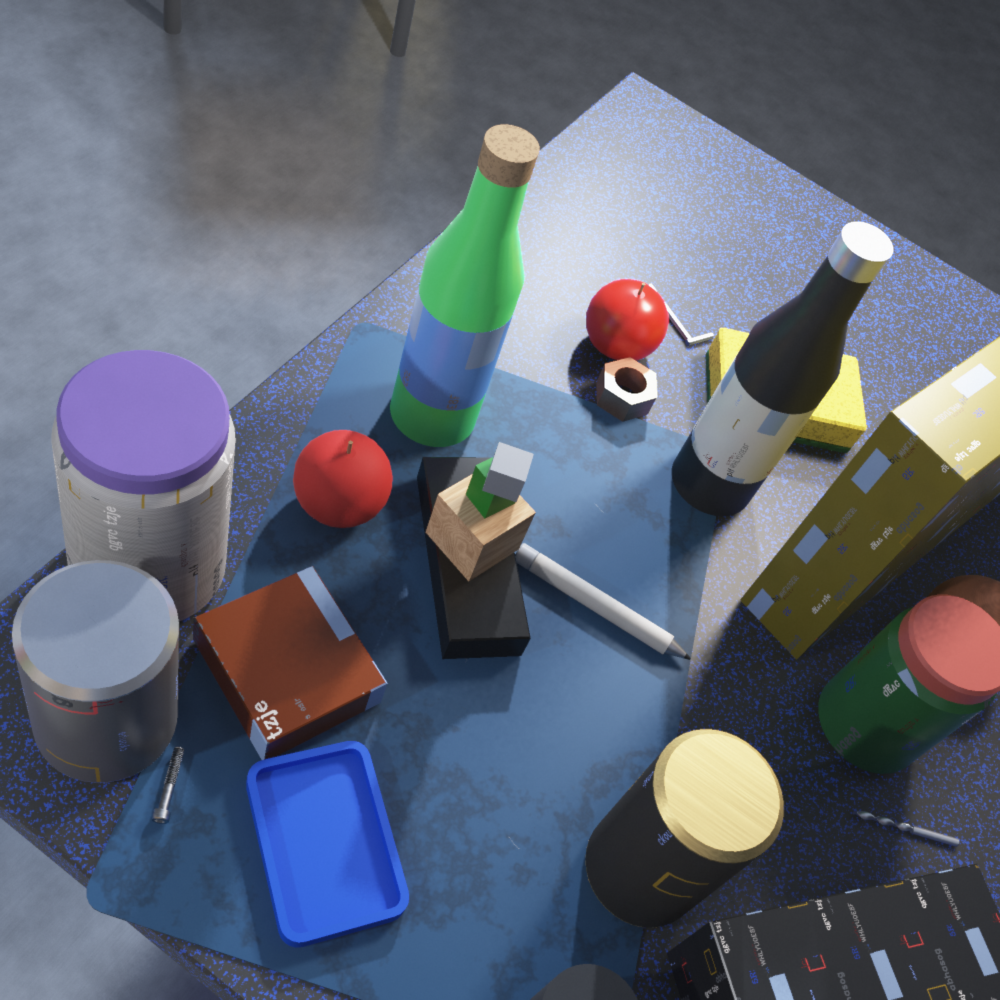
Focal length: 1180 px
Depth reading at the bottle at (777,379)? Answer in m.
0.702 metres.

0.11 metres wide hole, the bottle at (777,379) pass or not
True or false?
True.

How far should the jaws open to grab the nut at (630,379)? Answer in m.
0.043 metres.

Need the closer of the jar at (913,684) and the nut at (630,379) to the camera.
The jar.

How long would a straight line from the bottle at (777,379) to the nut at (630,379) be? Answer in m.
0.170 metres.

